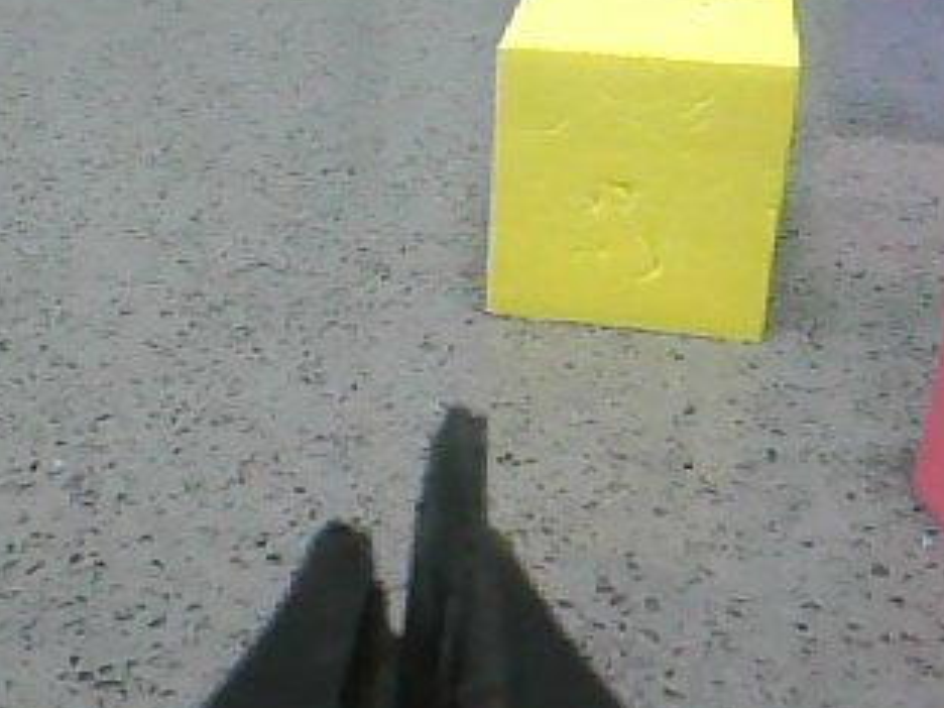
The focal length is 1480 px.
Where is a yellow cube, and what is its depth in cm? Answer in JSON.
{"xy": [639, 152], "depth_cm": 30.3}
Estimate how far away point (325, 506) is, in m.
0.260
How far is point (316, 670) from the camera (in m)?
0.095
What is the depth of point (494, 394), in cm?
29.5
